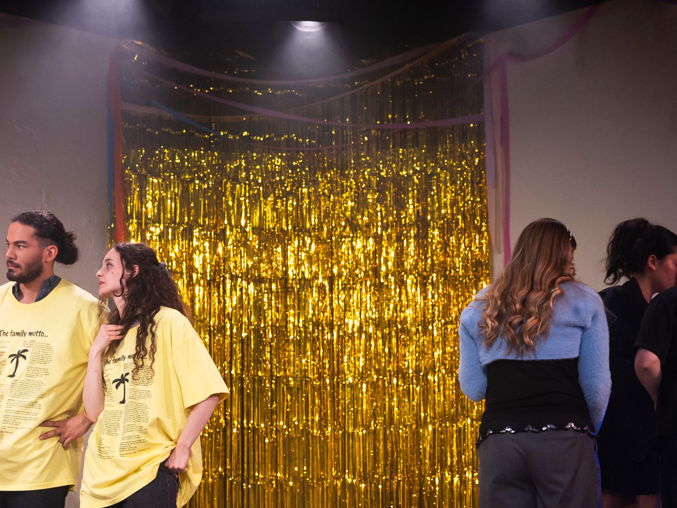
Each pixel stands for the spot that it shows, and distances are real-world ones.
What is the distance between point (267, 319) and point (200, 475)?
75.4 inches

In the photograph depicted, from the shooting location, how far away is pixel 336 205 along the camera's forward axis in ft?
19.4

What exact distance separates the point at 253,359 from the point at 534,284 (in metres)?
2.38

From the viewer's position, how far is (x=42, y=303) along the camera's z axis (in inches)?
160

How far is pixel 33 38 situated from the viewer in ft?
19.4

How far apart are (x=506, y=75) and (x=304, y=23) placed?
3.37 feet

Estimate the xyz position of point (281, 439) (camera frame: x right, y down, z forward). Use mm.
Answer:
(-270, 875, 5666)

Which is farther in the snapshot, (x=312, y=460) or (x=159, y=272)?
(x=312, y=460)

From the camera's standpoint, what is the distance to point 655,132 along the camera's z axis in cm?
567

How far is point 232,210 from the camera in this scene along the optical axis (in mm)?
5901

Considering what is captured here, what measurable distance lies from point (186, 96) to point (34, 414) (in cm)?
254

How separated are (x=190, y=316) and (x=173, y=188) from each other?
64cm

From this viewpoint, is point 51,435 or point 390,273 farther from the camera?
point 390,273

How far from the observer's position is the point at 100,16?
588 centimetres

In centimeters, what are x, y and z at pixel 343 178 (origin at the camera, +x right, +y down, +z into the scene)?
(2, -37, 596)

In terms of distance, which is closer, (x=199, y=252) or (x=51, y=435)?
(x=51, y=435)

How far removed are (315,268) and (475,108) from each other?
1.11 metres

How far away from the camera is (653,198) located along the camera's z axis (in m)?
5.62

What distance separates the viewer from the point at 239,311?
5.77 meters

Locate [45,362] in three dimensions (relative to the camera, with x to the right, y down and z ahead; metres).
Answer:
(-0.98, 0.36, 3.98)

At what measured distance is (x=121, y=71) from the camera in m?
6.00
